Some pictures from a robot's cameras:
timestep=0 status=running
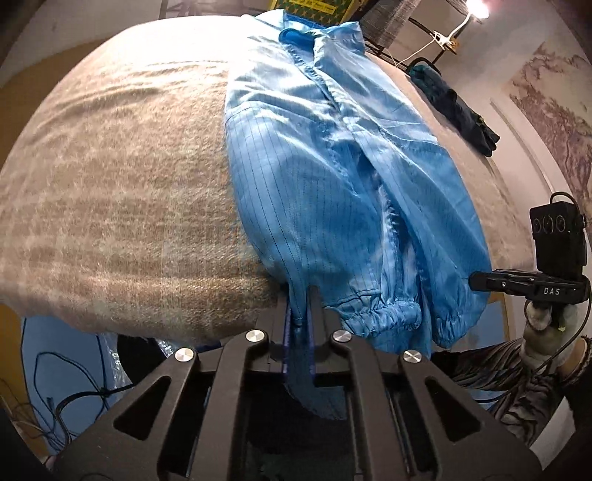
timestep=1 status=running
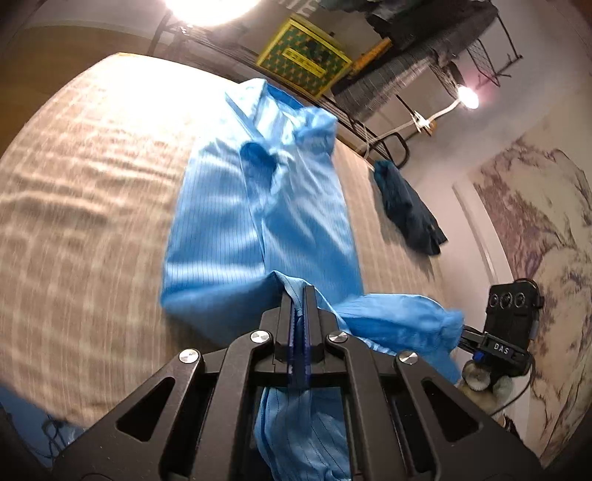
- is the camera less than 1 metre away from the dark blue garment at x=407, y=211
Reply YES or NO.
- YES.
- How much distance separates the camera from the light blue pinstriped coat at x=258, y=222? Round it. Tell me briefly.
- Roughly 0.29 metres from the viewpoint.
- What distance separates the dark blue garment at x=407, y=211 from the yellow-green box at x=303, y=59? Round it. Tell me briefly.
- About 0.77 metres, straight-line.
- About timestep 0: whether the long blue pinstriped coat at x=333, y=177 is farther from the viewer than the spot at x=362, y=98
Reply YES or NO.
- NO.
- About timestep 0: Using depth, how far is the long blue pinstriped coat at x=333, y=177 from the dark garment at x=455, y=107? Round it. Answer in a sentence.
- My estimate is 0.56 metres.
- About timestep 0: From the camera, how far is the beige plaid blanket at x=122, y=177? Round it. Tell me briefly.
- 0.13 metres, roughly.
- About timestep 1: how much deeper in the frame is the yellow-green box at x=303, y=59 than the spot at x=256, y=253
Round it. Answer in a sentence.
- The yellow-green box at x=303, y=59 is farther by 0.50 metres.
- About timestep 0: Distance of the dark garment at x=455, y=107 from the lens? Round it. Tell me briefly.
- 0.42 metres.
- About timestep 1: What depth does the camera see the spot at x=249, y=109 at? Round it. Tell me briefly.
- 0.40 metres or so.
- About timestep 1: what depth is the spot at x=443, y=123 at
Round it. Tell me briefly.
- About 1.43 metres from the camera.
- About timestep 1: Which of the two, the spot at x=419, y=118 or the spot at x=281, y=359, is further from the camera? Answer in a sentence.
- The farther one is the spot at x=419, y=118.
